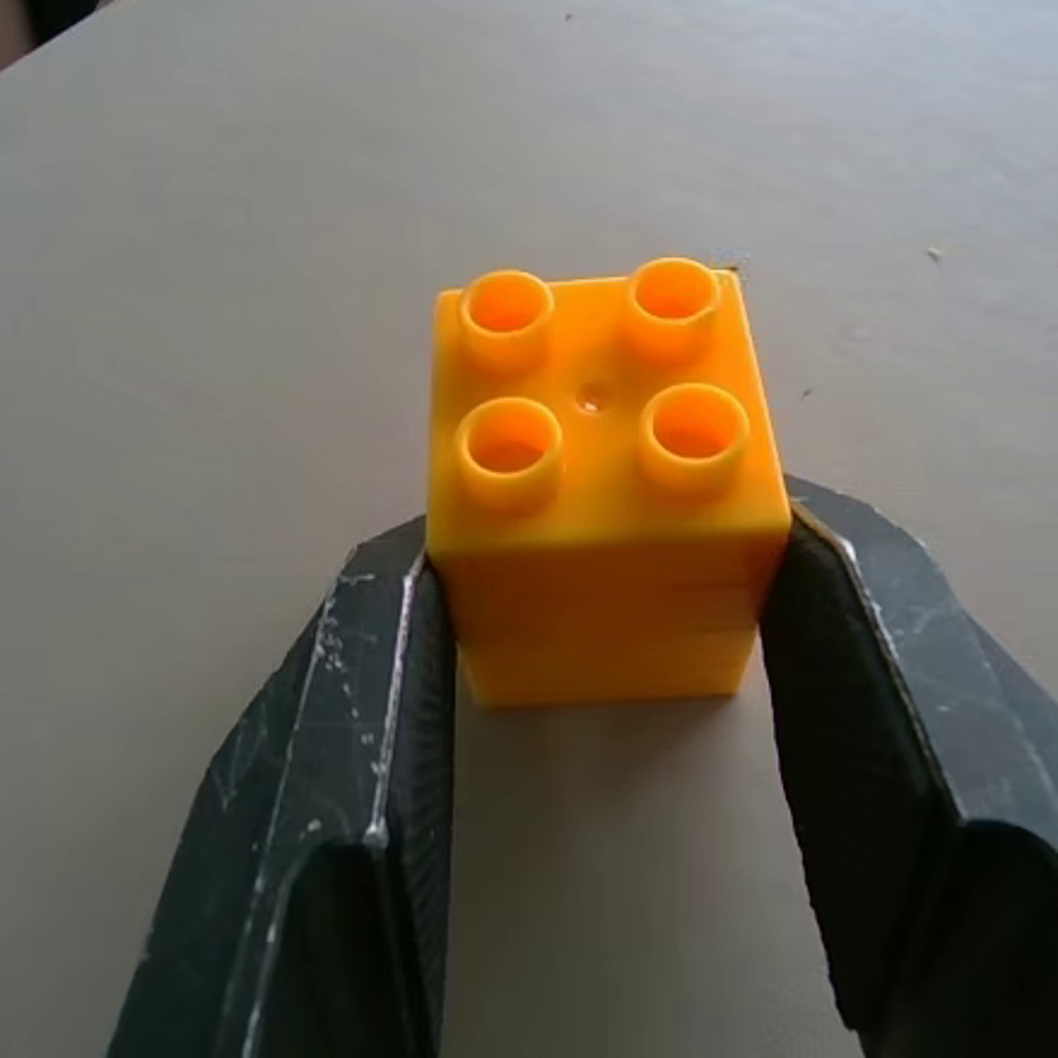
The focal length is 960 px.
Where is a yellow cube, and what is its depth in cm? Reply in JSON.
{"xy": [596, 483], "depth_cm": 8.5}
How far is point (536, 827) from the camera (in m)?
0.10
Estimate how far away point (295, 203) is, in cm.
17.3
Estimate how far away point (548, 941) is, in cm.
9.0
